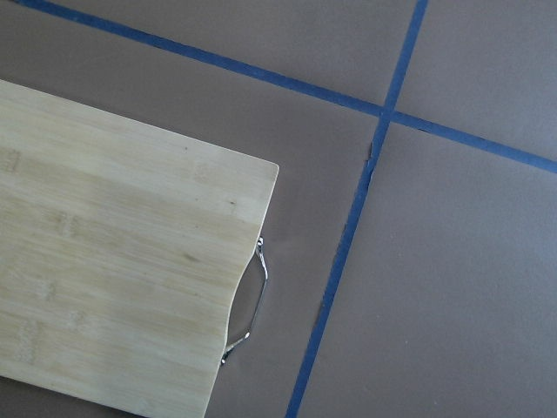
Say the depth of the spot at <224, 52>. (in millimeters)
Roughly 363mm from the viewpoint.
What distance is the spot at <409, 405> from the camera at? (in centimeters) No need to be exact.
37cm from the camera.
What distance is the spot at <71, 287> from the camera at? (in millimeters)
Roughly 346mm from the viewpoint.
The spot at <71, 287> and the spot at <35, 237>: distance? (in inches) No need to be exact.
They're about 2in apart.
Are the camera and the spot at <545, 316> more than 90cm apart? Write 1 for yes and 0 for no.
0
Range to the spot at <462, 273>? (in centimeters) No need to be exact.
Depth: 37cm.
